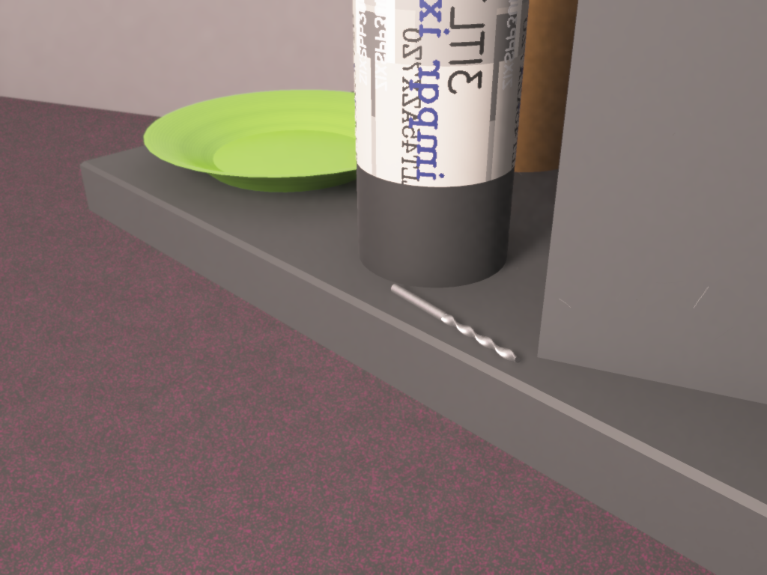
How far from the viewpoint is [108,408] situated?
1.725 metres

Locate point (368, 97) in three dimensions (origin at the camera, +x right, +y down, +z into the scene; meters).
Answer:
(-0.005, -0.065, 0.259)

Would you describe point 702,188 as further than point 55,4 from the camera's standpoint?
No

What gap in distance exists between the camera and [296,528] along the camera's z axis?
1410 mm

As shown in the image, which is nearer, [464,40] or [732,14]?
[732,14]

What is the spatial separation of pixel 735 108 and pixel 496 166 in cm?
9.2

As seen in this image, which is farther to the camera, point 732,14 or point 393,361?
point 393,361

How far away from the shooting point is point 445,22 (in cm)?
23.5

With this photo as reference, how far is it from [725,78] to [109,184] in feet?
0.985

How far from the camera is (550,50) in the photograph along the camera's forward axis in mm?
357

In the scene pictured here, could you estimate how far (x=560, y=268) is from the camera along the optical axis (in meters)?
0.224

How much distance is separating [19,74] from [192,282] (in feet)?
7.988

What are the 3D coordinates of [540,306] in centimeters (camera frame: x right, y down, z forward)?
(5.6, 0.7, 26.9)

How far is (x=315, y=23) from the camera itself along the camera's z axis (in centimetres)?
319.4

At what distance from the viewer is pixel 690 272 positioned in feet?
0.689

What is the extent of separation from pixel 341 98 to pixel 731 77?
0.291 meters

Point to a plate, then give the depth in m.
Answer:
(264, 139), 0.420 m

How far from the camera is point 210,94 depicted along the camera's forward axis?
11.670ft
